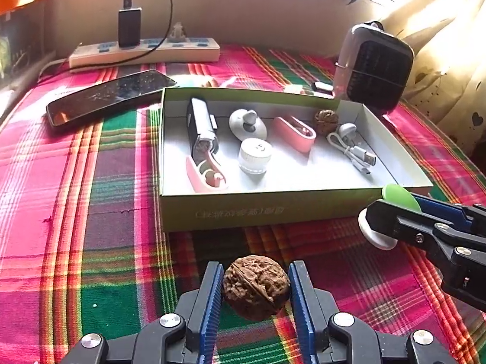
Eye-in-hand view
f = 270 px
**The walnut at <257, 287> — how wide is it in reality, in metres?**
0.027 m

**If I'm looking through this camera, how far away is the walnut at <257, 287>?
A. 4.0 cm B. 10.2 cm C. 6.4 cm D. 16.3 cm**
B. 10.2 cm

